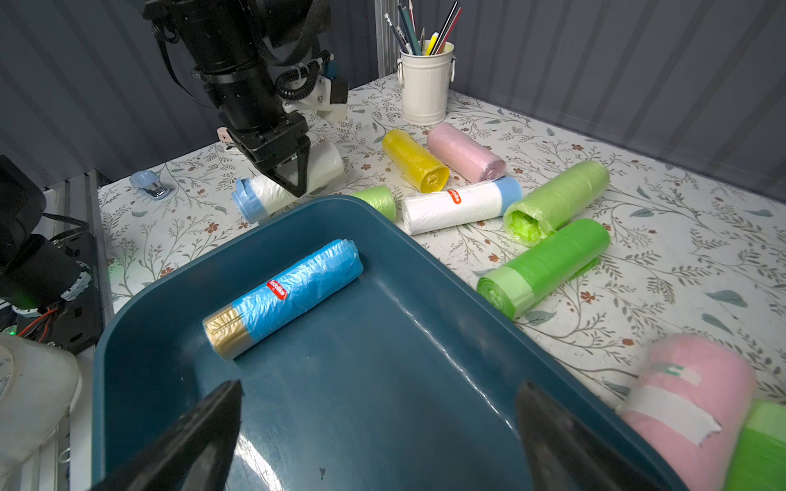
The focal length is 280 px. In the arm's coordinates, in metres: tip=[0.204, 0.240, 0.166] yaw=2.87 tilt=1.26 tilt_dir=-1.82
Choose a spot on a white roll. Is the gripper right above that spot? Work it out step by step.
White roll: at (479, 201)
Spot straight below the gripper: (392, 475)
Error right in the image ~ 0.111 m
Error up in the image ~ 0.242 m
Image right, in the arm's axes = (cos(yaw), sin(yaw)) = (cos(2.87), sin(2.87)) = (-0.963, 0.268)
Image up, in the arm's axes = (-sin(yaw), cos(yaw)) = (-0.268, -0.963)
Move = error right * image right + error up * image up = 0.111 * (-0.963, 0.268) + 0.242 * (-0.268, -0.963) = (-0.172, -0.203) m
Goal = tip + move = (0.204, 0.240) + (-0.172, -0.203) = (0.032, 0.037) m
Length of the move = sqrt((-0.172)**2 + (-0.203)**2) = 0.266 m
Lined up (within 0.02 m)? 0.266 >= 0.02, so no
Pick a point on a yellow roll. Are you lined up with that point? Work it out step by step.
Yellow roll: at (424, 171)
Spot straight below the gripper: (392, 475)
Error right in the image ~ 0.051 m
Error up in the image ~ 0.309 m
Image right, in the arm's axes = (cos(yaw), sin(yaw)) = (cos(2.87), sin(2.87)) = (-0.963, 0.268)
Image up, in the arm's axes = (-sin(yaw), cos(yaw)) = (-0.268, -0.963)
Move = error right * image right + error up * image up = 0.051 * (-0.963, 0.268) + 0.309 * (-0.268, -0.963) = (-0.132, -0.284) m
Goal = tip + move = (0.204, 0.240) + (-0.132, -0.284) = (0.072, -0.044) m
Length of the move = sqrt((-0.132)**2 + (-0.284)**2) = 0.313 m
Lined up (within 0.02 m)? 0.313 >= 0.02, so no
